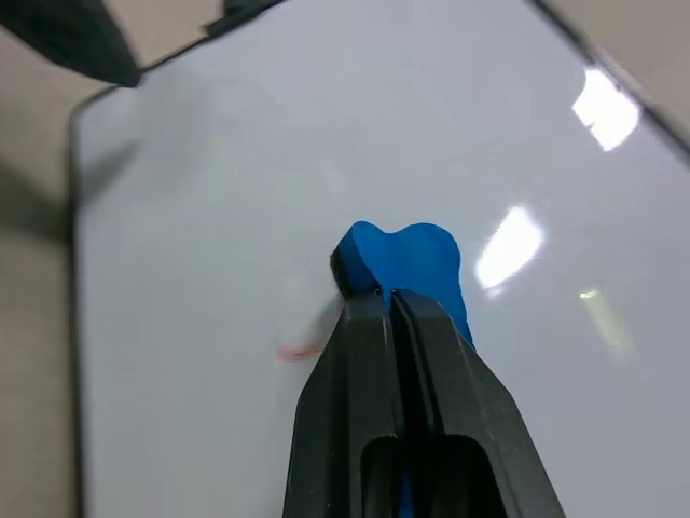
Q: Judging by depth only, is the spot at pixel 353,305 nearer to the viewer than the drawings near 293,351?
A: yes
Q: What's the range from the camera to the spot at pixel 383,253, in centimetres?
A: approximately 11.5 centimetres
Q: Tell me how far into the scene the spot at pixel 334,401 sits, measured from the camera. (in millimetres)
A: approximately 64 millimetres
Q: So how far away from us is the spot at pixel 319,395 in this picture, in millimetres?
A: approximately 66 millimetres
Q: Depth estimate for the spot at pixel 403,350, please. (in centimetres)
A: approximately 7.4 centimetres
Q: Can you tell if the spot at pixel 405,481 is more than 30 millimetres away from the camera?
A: yes
